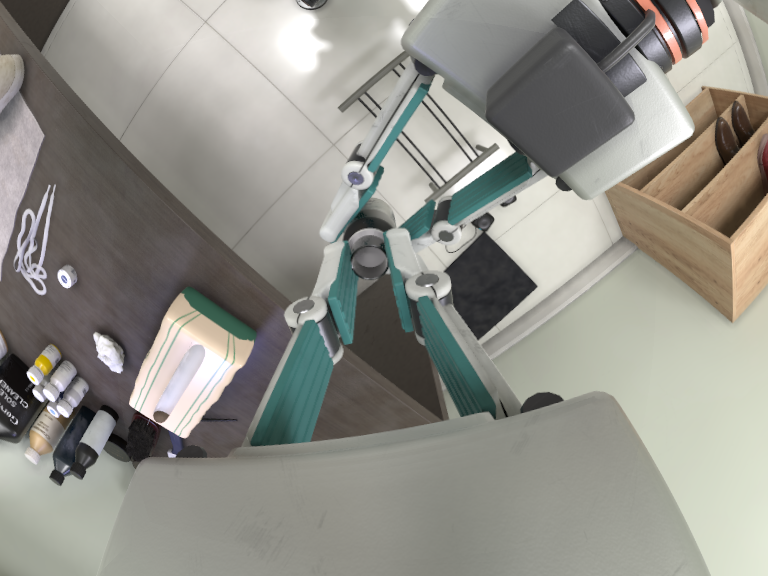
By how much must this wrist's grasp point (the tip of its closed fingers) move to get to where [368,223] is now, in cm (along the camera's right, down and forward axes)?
(-0.2, -2.7, 1.7)

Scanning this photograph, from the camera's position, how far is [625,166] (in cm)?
10.2

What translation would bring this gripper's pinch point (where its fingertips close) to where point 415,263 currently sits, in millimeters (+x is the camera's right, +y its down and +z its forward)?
(20, -1, -29)

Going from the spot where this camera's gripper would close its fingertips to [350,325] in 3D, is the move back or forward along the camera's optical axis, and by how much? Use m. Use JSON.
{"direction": "back", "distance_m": 0.025}

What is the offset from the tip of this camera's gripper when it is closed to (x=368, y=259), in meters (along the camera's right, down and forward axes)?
(-0.002, -0.007, 0.019)

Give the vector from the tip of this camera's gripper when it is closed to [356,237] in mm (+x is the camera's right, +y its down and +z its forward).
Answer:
(-8, -18, 12)

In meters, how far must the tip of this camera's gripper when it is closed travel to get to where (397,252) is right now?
0.024

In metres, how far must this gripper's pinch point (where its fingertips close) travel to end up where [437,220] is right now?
0.048

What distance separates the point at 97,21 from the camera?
64.7 cm

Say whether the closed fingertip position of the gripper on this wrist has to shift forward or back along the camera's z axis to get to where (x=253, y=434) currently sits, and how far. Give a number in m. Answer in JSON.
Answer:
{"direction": "back", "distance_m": 0.092}

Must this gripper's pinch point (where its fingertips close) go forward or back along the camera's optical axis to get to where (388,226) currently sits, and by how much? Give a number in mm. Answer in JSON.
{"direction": "forward", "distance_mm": 21}

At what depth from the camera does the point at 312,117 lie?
3.065 ft

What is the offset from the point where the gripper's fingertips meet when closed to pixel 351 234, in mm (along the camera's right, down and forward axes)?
(-12, -21, 19)

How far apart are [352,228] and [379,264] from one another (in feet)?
0.083

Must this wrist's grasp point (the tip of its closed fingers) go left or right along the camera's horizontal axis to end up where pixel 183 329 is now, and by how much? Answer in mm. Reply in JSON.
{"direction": "left", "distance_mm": 197}

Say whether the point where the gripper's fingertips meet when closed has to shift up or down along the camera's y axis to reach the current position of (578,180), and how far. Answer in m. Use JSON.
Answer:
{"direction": "up", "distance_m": 0.033}

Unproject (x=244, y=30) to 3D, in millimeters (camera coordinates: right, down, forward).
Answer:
(-417, -770, 775)

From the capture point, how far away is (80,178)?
11.01 inches

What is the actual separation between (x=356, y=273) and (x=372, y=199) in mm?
68
